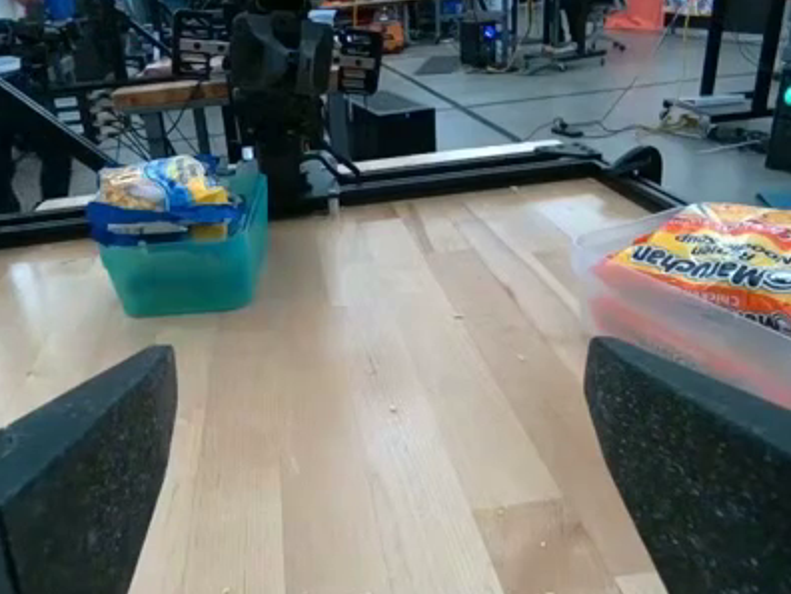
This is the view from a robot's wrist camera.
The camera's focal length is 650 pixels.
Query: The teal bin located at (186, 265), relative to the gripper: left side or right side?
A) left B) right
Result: A
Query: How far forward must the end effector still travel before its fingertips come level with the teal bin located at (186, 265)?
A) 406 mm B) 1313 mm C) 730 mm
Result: A
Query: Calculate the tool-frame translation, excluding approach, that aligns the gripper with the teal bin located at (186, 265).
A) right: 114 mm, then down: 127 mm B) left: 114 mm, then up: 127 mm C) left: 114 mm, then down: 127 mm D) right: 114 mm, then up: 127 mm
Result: C
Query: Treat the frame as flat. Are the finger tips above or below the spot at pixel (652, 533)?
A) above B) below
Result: A
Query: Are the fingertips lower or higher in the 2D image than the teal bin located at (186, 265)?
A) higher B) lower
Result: B
